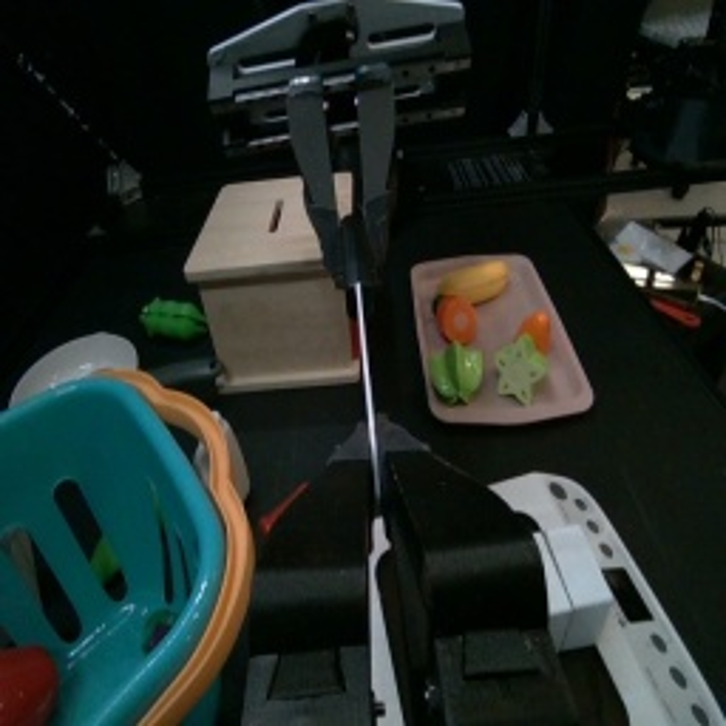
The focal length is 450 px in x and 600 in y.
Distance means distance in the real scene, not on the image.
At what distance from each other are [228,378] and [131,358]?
0.109m

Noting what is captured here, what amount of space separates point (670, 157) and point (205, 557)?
71.9 cm

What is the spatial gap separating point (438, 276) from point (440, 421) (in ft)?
0.629

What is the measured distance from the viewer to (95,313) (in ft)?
1.819

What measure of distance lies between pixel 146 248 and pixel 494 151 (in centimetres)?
58.1

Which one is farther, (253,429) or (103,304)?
(103,304)

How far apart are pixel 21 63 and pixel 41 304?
251mm

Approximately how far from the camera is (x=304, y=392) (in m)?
0.432

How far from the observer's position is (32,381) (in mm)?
427

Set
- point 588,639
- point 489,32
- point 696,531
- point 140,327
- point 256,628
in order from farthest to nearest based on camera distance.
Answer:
point 489,32 → point 140,327 → point 696,531 → point 588,639 → point 256,628

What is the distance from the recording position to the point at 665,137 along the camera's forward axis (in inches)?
24.71

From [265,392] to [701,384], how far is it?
0.402 meters

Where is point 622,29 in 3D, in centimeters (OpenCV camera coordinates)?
(43.6, -42.9, 74.5)

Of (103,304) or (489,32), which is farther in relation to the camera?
(489,32)

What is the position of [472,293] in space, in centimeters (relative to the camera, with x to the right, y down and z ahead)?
(11.5, -5.9, 47.7)

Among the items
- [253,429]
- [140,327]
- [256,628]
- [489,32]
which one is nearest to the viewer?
[256,628]

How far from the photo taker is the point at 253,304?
400mm

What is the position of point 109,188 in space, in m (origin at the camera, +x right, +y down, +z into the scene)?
(-0.441, -0.231, 0.760)

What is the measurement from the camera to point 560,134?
2.481ft

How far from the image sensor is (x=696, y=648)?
10.23 inches

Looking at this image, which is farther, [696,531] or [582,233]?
[582,233]

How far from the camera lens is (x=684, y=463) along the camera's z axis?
34.3cm

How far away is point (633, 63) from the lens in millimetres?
792
